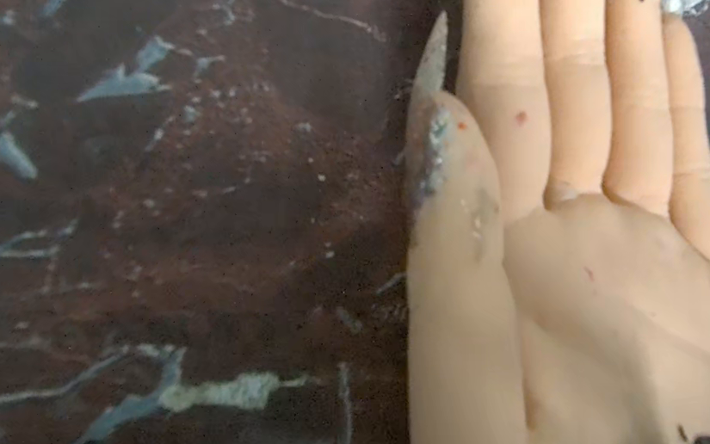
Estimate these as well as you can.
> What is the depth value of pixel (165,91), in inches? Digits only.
4.1
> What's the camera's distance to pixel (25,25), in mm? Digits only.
96
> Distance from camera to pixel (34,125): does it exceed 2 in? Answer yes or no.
Yes
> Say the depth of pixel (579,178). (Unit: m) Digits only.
0.109
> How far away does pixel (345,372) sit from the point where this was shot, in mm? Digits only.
122
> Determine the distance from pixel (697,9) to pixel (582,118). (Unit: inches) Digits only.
2.9
